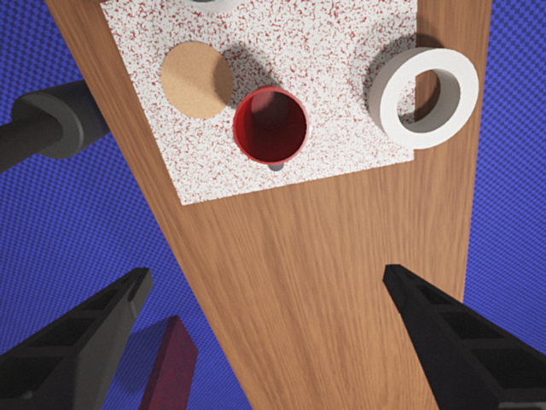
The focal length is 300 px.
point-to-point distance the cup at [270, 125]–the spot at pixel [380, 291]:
15.2 inches.
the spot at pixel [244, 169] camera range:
17.9 inches.
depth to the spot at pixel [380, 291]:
23.1 inches.
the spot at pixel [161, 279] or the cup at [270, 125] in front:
The cup at [270, 125].
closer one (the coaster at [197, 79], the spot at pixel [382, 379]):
The coaster at [197, 79].
